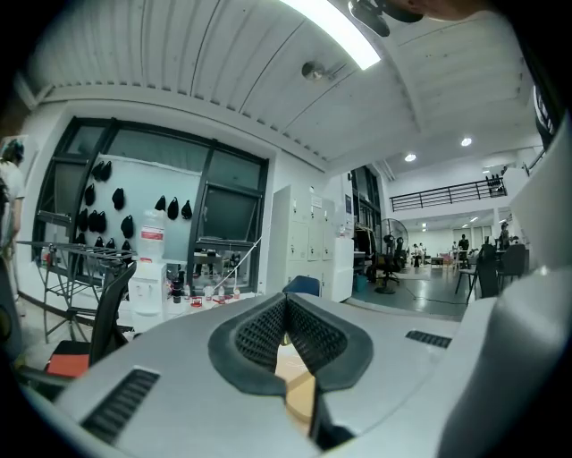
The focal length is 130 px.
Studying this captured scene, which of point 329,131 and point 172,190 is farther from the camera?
point 329,131

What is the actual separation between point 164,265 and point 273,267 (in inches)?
53.53

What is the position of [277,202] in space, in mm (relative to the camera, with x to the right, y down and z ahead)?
(-125, -374, 2013)

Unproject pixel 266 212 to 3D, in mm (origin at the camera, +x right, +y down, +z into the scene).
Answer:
(-322, -253, 2267)

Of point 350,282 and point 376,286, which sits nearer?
point 350,282

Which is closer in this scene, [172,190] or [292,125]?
[172,190]

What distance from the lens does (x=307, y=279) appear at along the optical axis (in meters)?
1.45

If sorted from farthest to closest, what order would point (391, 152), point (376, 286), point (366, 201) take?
1. point (366, 201)
2. point (376, 286)
3. point (391, 152)

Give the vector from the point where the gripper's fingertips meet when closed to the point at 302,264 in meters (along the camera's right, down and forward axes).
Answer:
(0.217, 0.445, 1.663)

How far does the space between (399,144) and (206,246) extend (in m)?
3.70

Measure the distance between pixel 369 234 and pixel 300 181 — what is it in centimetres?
270.4

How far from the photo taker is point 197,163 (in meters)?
1.88

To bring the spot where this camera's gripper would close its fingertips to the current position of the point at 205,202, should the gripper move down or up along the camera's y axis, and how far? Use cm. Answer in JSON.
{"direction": "up", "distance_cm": 45.1}

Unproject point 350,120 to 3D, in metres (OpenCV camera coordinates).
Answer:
(1.091, -1.801, 1.791)

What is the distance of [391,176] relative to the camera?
6273 millimetres

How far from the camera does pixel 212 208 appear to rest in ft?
6.71

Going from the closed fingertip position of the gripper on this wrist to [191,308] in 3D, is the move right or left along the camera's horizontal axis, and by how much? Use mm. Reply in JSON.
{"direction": "left", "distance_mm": 1028}

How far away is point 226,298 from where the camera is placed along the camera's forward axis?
1.63 m

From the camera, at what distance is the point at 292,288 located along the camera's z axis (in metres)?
1.45

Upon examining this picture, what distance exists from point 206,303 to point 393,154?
12.557 ft

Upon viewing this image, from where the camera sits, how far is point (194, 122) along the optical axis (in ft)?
4.99

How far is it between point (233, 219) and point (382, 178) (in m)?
7.91

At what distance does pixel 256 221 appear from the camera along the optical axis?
2.42 metres

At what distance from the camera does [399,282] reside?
311.4cm

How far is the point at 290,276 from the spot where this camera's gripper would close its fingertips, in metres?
1.65

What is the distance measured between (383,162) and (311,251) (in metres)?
6.66

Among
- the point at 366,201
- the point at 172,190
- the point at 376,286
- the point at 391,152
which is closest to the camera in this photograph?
the point at 172,190
